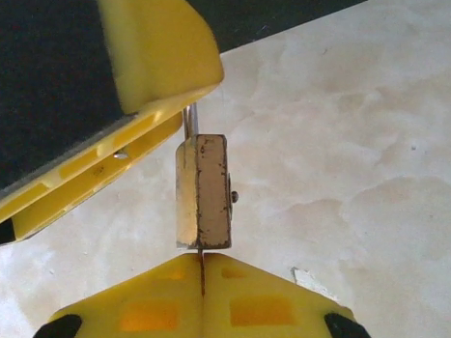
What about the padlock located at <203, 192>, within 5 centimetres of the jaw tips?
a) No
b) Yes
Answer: b
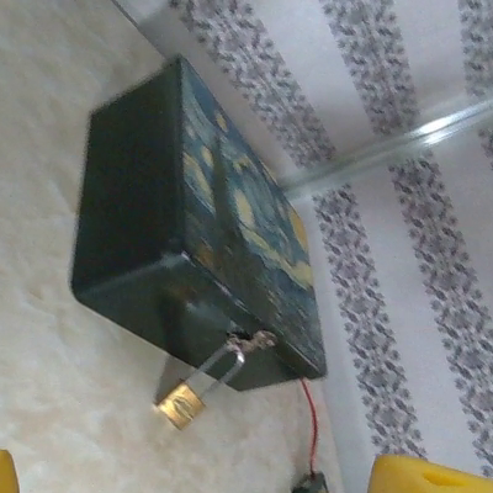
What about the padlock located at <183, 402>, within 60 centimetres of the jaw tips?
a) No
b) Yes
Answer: b
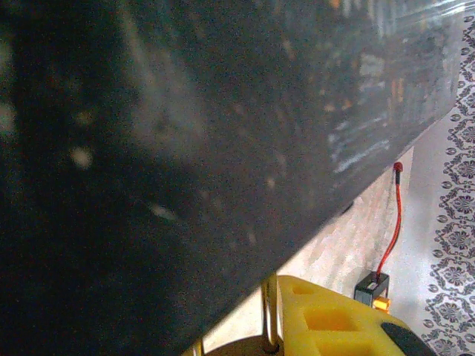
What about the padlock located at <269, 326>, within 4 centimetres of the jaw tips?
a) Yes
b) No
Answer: a
